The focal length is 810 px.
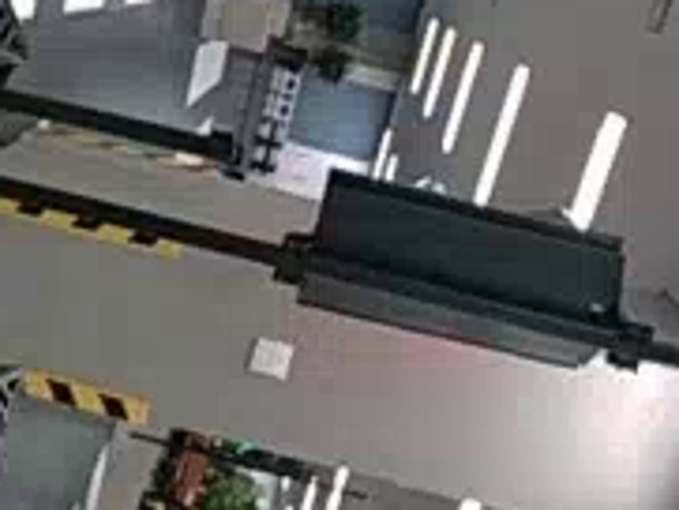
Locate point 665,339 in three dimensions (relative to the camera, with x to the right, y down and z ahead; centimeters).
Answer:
(113.4, 29.1, 291.2)

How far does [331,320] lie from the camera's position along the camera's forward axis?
266.5 centimetres

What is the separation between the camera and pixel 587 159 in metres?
4.800

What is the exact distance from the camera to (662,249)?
3.589 m

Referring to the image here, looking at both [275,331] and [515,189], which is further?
[515,189]

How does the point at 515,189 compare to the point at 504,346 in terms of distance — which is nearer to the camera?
the point at 504,346

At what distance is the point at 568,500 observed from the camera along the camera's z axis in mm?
2860

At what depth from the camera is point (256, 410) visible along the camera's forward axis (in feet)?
9.073

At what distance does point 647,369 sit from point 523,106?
13.344ft

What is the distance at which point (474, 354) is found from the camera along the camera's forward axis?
8.848ft

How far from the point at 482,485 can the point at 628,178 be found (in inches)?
78.24

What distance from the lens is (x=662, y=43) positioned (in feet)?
13.640

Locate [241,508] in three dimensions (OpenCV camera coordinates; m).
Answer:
(-1.156, 2.966, 9.624)

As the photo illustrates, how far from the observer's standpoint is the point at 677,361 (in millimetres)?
1857

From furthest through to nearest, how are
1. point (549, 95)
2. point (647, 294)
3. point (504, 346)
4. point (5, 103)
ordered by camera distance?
1. point (549, 95)
2. point (647, 294)
3. point (5, 103)
4. point (504, 346)

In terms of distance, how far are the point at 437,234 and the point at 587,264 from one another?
0.354 metres

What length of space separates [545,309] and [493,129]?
5.492 meters

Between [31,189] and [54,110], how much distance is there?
78.3 centimetres

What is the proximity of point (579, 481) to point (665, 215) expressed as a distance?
138.8 centimetres

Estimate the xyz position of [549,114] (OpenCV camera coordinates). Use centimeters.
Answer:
(145.9, -99.0, 571.6)

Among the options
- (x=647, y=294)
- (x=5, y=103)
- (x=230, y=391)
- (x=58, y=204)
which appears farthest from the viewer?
(x=647, y=294)

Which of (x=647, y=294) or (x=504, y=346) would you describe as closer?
(x=504, y=346)

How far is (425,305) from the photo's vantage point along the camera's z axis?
1.847 metres
